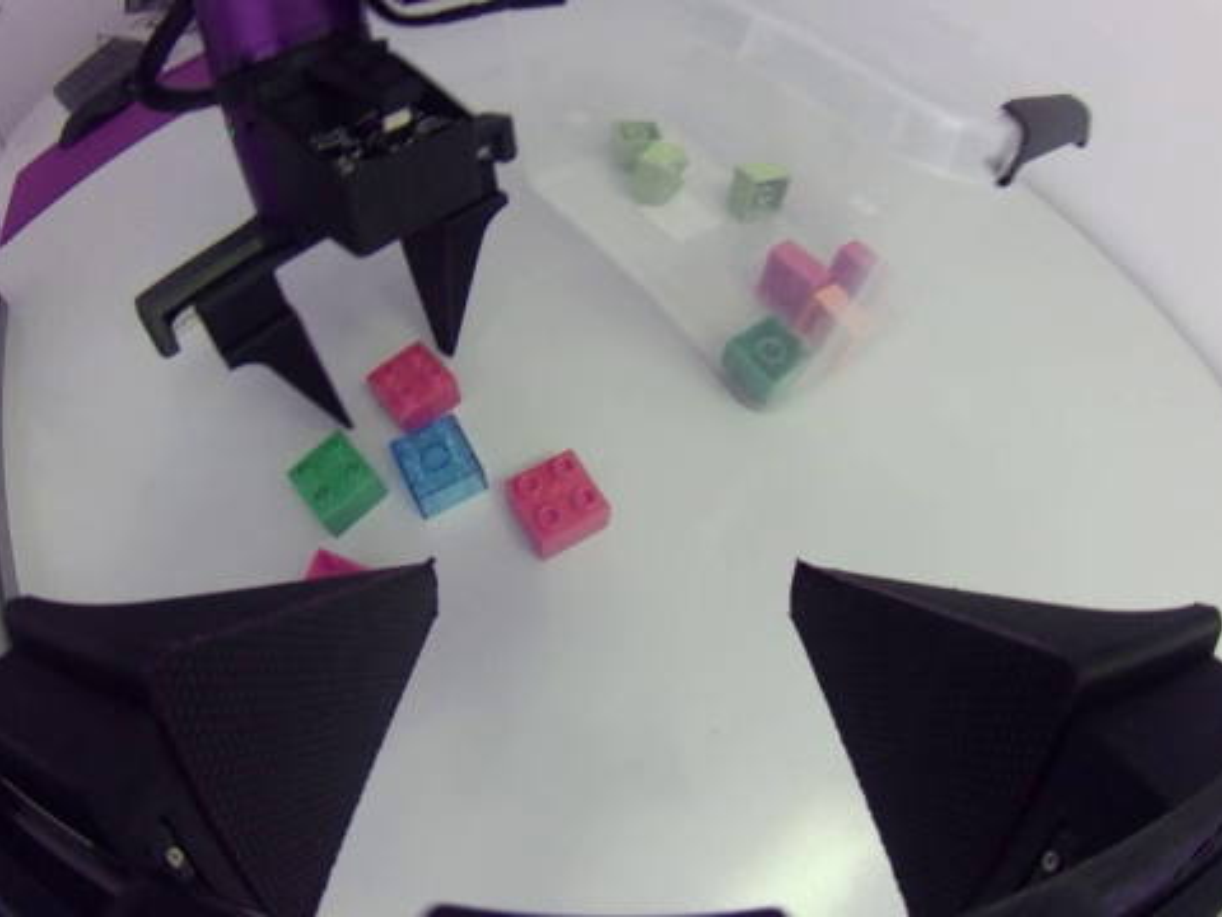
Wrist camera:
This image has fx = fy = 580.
Is the width of the pink brick @ (556,500) under 0.5 in? Yes or no? No.
Which 3D move takes the pink brick @ (556,500) to the translucent blue brick @ (436,459), stated as camera left/right, up/down and forward/back distances? (Unit: inches) 2.0 in left / 0.6 in up / 0.2 in forward.
